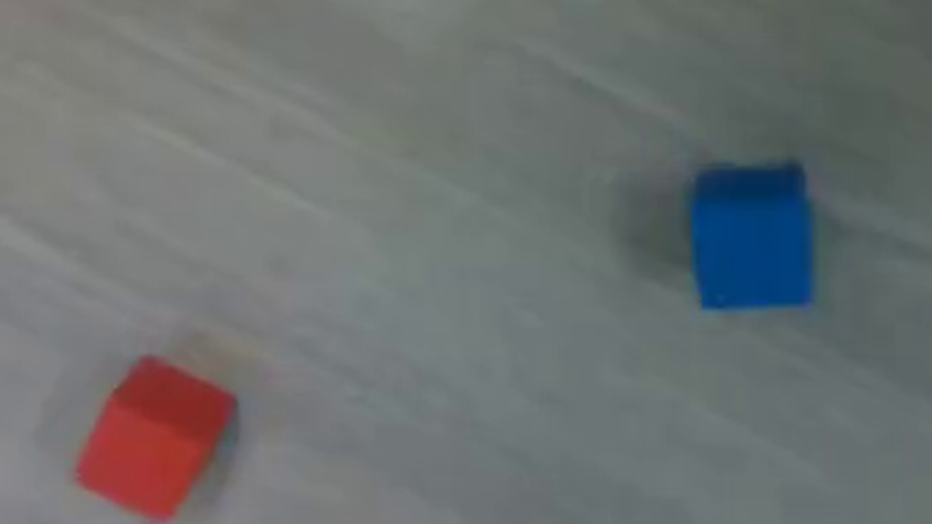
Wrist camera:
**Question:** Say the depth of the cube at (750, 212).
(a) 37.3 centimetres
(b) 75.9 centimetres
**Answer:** (a)

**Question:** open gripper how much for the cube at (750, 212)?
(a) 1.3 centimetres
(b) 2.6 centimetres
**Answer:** (b)

